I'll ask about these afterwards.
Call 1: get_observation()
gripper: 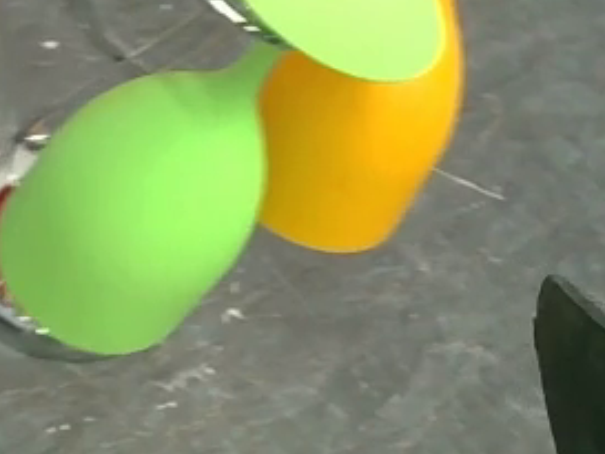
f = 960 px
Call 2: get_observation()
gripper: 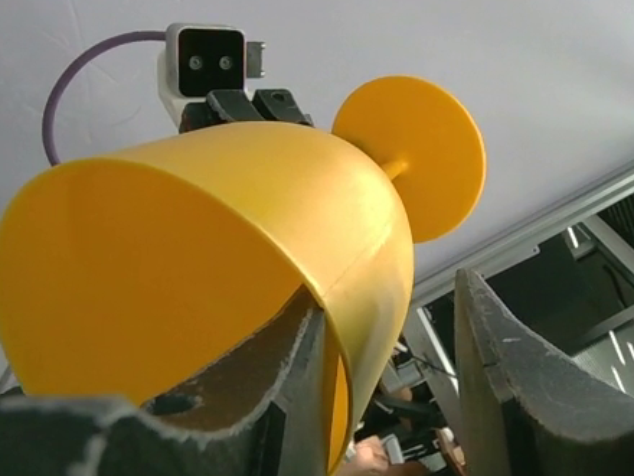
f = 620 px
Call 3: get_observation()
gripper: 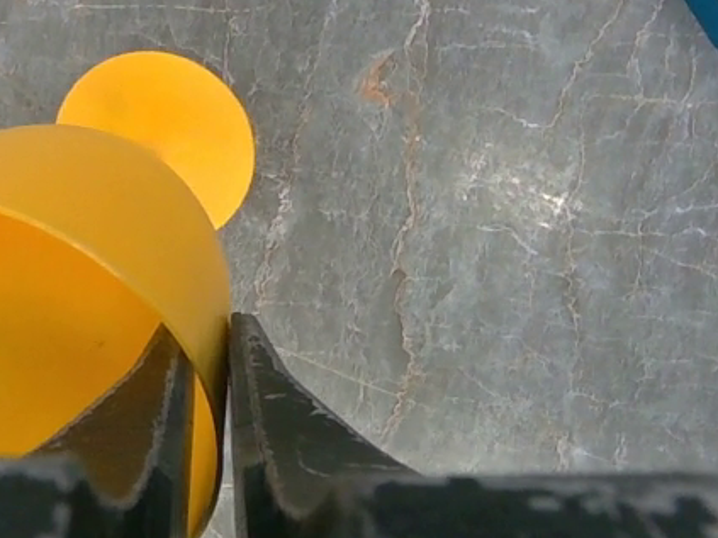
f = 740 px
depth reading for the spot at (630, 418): 27.9 cm
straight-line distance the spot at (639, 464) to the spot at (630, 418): 1.7 cm
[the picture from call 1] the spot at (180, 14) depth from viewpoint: 69.6 cm
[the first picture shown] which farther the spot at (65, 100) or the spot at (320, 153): The spot at (65, 100)
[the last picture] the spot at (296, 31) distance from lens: 26.8 cm
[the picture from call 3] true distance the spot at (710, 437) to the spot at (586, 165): 10.3 cm
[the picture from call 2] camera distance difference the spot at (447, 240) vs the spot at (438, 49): 13.1 cm
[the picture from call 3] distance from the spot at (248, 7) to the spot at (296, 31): 2.0 cm
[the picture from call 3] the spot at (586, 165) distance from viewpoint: 27.0 cm
